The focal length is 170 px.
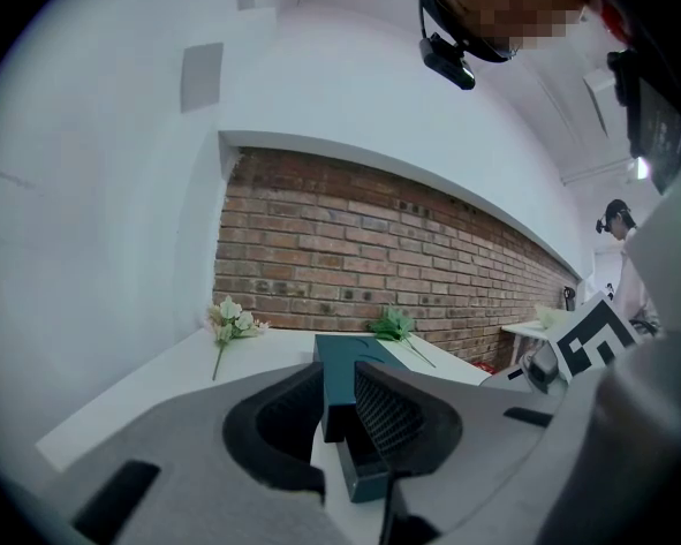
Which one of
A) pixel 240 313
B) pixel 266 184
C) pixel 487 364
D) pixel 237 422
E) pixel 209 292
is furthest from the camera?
pixel 487 364

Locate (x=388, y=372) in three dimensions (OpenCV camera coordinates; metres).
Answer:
(0.027, 0.055, 0.086)

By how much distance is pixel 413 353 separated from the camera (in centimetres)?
49.0

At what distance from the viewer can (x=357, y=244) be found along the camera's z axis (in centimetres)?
67.3

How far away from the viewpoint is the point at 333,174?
65.6 cm

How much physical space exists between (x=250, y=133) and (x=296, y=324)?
691 mm

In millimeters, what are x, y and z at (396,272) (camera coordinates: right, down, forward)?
(237, -1, 710)

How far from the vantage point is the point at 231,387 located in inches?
2.61

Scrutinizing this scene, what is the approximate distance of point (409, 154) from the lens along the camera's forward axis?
0.572 meters

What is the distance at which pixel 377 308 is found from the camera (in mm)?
685

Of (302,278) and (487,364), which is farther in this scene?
(487,364)

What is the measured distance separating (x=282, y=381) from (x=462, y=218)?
3.538 ft

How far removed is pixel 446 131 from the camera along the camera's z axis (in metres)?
0.634

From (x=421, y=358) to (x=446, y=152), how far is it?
0.845 m

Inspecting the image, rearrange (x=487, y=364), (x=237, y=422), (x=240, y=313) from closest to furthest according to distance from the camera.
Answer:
(x=237, y=422) < (x=240, y=313) < (x=487, y=364)

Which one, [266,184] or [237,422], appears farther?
[266,184]

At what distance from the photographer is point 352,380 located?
0.735ft

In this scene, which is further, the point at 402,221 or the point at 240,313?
the point at 402,221

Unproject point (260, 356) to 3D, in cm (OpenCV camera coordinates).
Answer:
(-19.3, 20.5, 37.4)

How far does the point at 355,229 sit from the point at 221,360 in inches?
23.76

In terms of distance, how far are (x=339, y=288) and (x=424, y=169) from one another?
57.8cm

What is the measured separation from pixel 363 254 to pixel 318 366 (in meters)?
0.601

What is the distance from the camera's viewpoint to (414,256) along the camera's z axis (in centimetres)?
73.4
